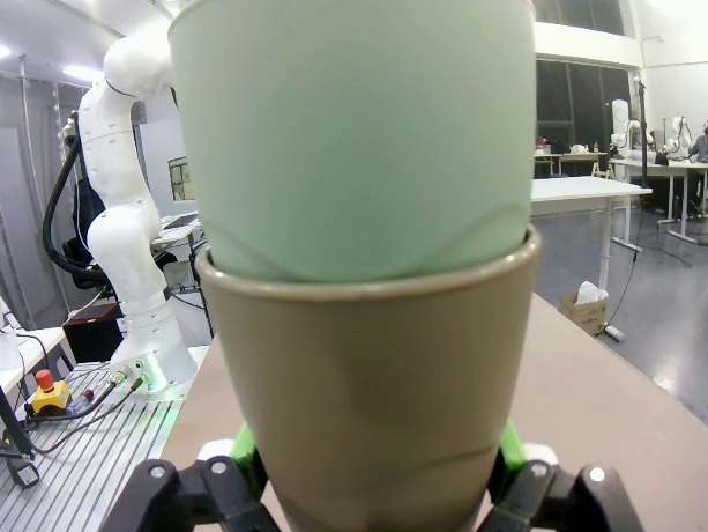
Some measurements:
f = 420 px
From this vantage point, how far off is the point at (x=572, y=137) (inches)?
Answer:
239.8 inches, roughly.
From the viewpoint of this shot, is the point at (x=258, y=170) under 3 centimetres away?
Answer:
No
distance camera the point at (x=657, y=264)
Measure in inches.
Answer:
About 119.6 inches.
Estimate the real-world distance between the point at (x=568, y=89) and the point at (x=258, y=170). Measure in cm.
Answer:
Around 740.4 centimetres, point to point.
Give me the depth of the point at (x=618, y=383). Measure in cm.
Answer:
Its depth is about 43.4 centimetres.
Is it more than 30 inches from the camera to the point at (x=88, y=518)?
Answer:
No
